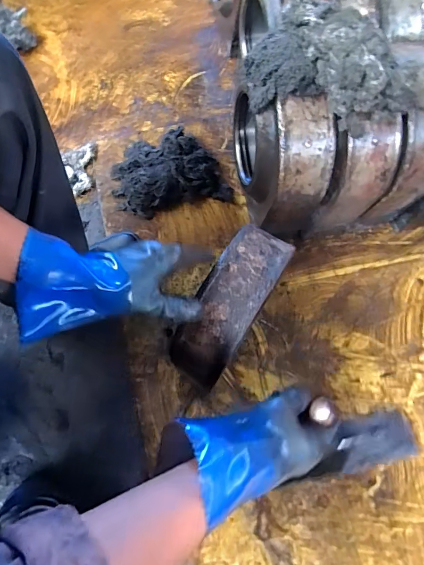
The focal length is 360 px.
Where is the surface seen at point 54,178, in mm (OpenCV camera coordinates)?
(-225, -147, 477)

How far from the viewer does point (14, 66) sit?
343 millimetres

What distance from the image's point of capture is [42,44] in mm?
913

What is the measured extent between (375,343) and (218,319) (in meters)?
0.405

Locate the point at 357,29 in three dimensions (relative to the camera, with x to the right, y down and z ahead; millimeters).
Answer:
(192, -335, 451)

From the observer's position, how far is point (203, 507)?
1.137 ft

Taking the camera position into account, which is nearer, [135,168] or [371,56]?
[371,56]

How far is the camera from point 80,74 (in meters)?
0.891

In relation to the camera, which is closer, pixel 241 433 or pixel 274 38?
pixel 241 433

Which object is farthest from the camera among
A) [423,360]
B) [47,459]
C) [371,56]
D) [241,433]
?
[423,360]

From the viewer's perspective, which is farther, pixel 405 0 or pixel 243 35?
pixel 243 35

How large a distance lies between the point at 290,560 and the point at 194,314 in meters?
0.446

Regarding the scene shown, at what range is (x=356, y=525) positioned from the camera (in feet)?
2.154

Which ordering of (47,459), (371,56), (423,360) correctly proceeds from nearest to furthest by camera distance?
(371,56)
(47,459)
(423,360)

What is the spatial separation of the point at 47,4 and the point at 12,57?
89.1cm

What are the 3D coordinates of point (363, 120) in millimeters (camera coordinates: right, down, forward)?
(226, -247, 535)

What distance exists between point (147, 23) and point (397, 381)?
1.140 m

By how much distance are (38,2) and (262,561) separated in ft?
4.745

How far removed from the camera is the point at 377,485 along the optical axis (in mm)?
671

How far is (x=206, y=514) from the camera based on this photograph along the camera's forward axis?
1.138 feet

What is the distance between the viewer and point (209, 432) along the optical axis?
37.8 cm

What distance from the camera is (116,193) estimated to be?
0.788m

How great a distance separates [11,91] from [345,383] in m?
0.697
